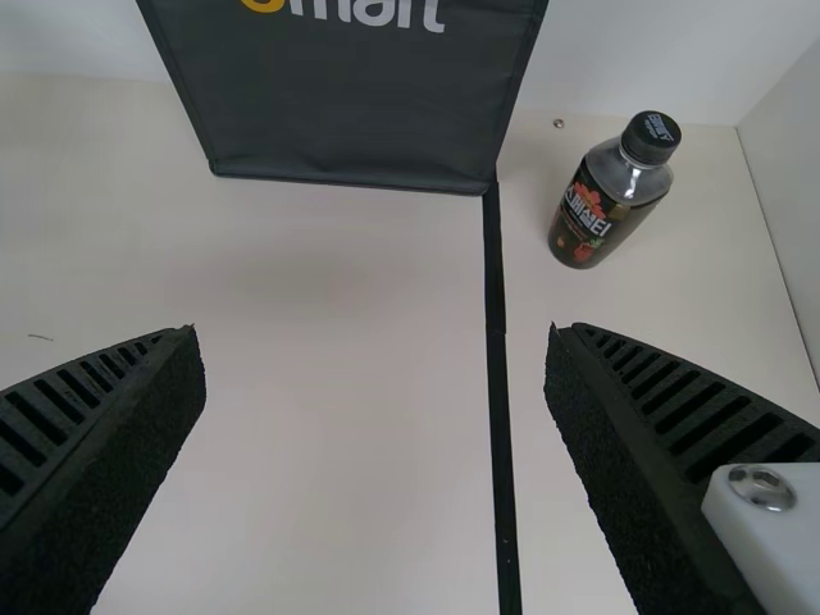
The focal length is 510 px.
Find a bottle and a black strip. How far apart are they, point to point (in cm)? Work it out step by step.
Bottle: at (622, 178), depth ≈ 39.5 cm
Black strip: at (493, 263), depth ≈ 50.3 cm
Gap in the image plane ≈ 10.2 cm
Depth gap = 50.3 - 39.5 = 10.8 cm
Distance = √(gap in the image plane² + depth gap²) = √(10.2² + 10.8²) = 14.9 cm
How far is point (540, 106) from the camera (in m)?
0.593
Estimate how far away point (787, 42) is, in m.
0.505
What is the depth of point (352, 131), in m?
0.469
